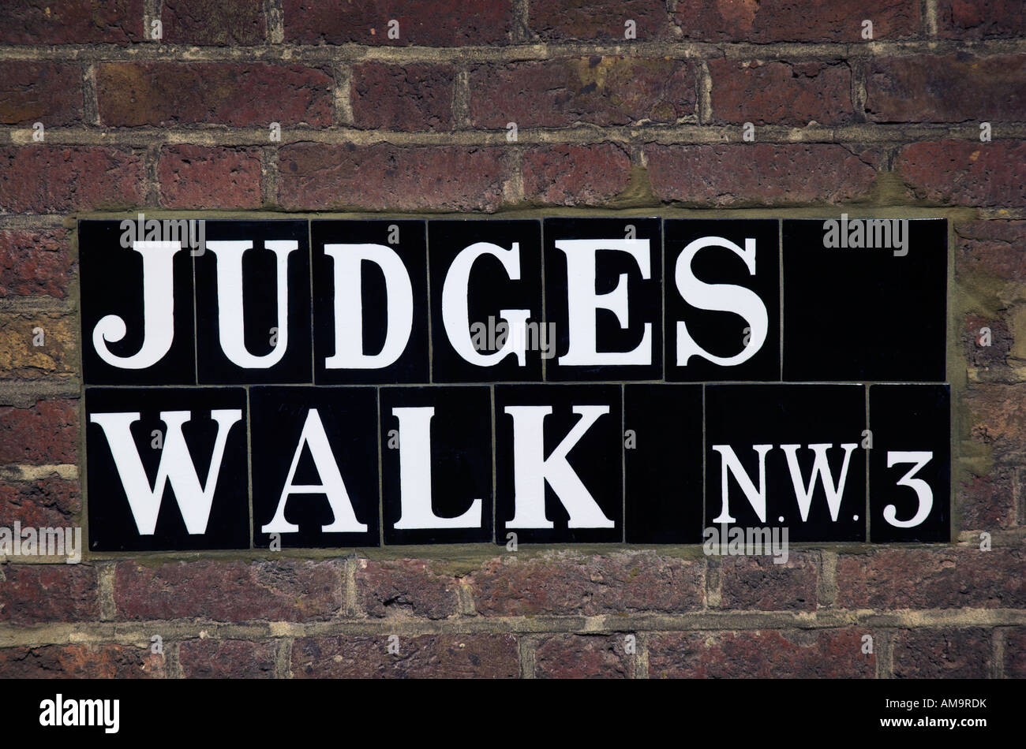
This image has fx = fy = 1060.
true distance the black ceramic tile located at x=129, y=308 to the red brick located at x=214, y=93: 0.214 m
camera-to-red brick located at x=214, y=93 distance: 0.979 m
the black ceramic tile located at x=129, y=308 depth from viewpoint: 0.984 m
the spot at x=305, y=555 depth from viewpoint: 1.001 m
